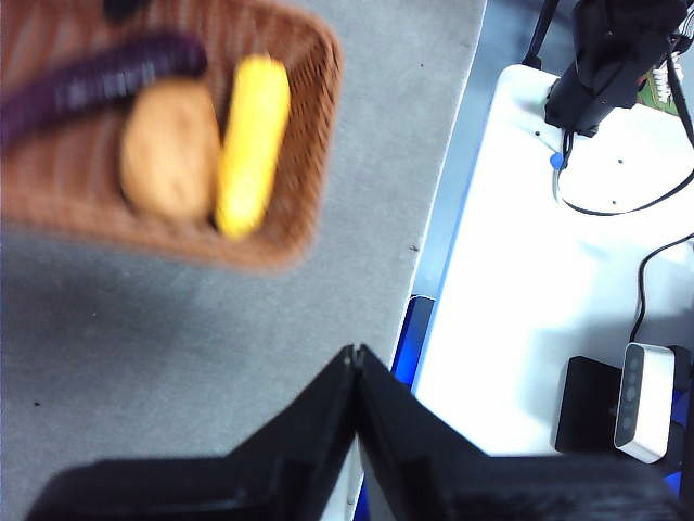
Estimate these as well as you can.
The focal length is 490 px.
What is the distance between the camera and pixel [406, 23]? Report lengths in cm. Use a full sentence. Pixel [406, 23] is at a depth of 53.6 centimetres.
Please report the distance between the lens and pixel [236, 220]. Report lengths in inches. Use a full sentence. Pixel [236, 220] lies at roughly 13.8 inches from the camera.
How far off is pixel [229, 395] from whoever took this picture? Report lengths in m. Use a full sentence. Measured from the camera, pixel [229, 395] is 0.397 metres away.
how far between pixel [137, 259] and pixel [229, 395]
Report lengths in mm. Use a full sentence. A straight line from pixel [137, 259] to pixel [229, 395] would be 139 millimetres long.
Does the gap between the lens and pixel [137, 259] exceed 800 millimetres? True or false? false
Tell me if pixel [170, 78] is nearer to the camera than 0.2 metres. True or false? false
